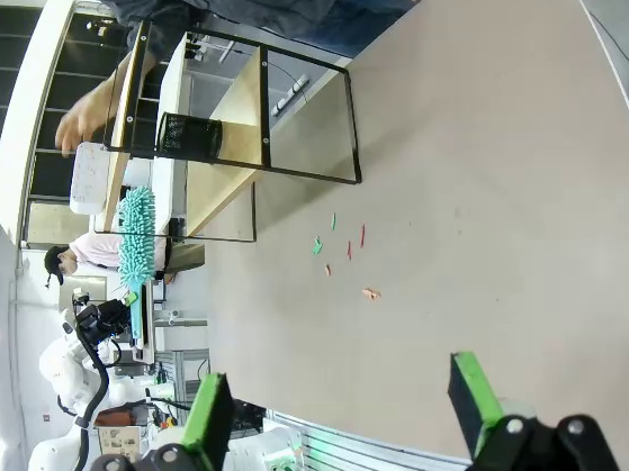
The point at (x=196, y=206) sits 0.79 metres from the camera.
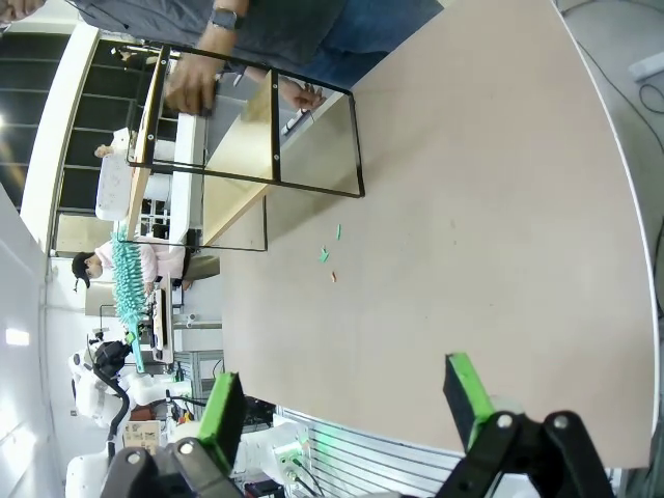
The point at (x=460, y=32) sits 0.43 metres from the camera.
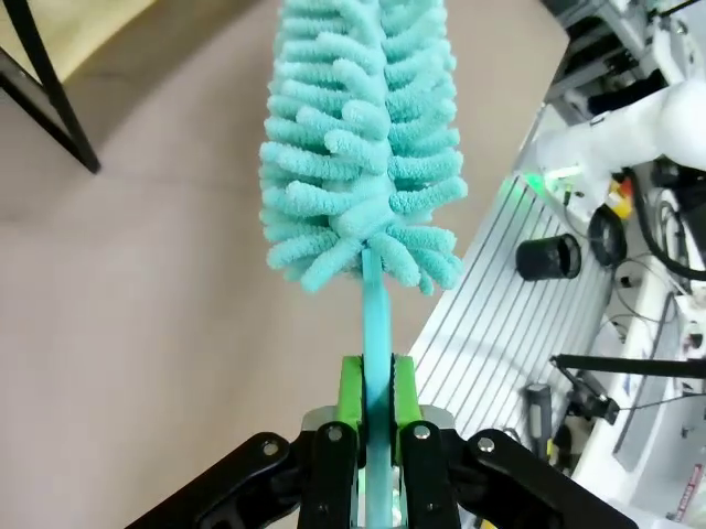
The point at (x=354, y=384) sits 0.12 metres from the camera.
